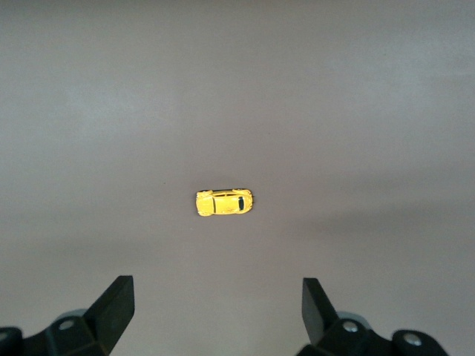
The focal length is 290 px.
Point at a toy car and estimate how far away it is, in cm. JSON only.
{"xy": [225, 202], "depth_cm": 52.0}
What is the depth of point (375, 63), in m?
0.503
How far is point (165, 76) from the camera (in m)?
0.518
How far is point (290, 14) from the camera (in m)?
0.493
